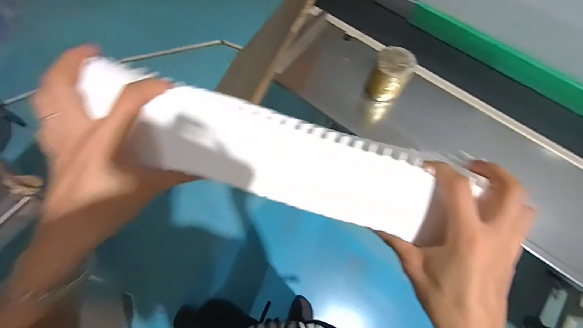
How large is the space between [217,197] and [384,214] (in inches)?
45.46

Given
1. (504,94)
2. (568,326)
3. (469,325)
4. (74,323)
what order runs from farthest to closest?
(568,326)
(504,94)
(74,323)
(469,325)

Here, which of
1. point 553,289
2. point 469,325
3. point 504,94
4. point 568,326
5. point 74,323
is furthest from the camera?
point 553,289

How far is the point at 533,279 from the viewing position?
54.26 inches

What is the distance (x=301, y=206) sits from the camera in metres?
0.265

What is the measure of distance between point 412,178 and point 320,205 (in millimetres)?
85

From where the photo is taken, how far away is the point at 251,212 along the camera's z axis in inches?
51.99

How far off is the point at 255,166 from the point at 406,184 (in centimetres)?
13.7

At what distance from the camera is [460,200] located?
22.7 centimetres

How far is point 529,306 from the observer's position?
4.541 ft

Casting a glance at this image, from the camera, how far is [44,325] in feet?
0.933

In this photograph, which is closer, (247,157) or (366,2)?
(247,157)

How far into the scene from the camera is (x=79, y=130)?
0.219 m

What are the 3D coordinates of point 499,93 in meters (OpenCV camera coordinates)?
(0.752, -0.255, 1.029)

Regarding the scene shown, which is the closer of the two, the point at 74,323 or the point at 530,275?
the point at 74,323

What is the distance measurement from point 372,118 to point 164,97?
605mm

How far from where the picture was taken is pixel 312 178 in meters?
0.267

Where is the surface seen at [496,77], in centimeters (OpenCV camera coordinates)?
(73.2, -30.8, 101.8)

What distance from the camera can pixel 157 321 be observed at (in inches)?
47.58

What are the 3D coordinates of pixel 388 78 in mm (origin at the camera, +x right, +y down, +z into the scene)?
(214, -187, 627)

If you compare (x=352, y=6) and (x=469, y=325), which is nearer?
(x=469, y=325)

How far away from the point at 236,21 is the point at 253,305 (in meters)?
1.973

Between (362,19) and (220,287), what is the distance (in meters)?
1.205
